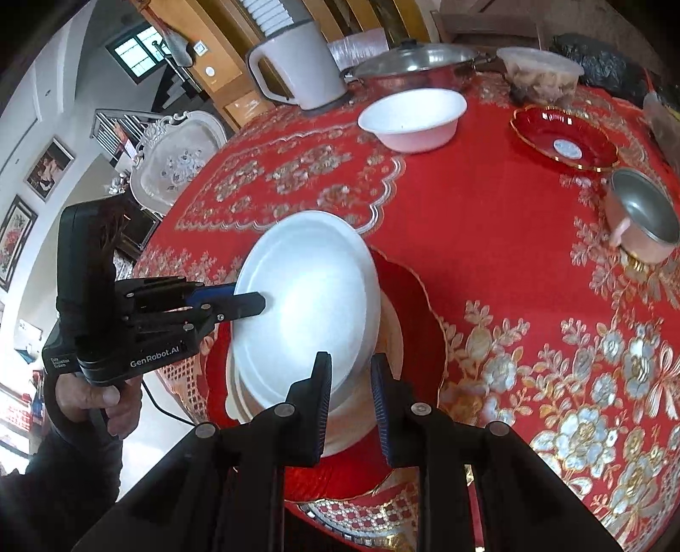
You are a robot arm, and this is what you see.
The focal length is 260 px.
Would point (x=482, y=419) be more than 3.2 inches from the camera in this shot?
Yes.

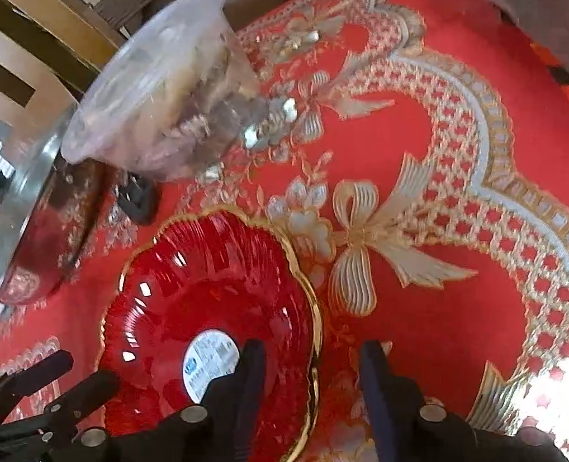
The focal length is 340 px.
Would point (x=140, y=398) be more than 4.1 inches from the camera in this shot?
Yes.

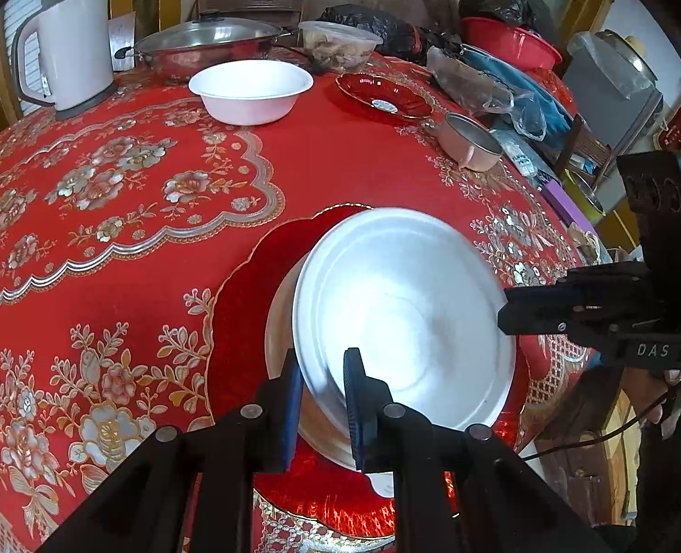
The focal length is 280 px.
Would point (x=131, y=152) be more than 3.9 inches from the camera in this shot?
Yes.

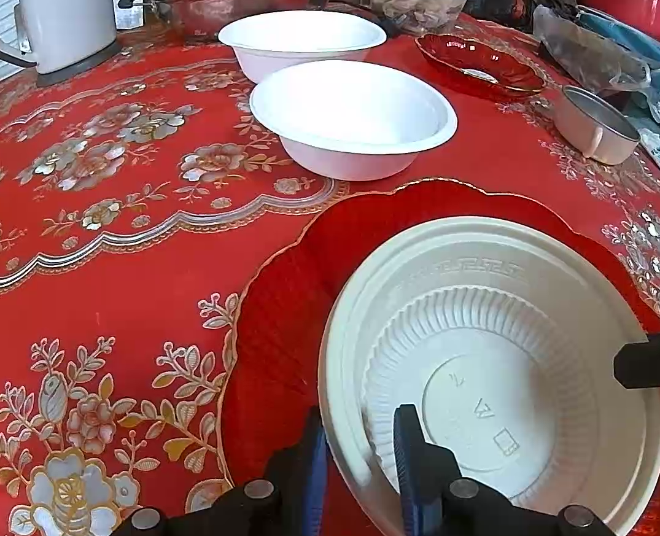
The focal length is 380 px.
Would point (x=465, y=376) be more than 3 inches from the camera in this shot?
Yes.

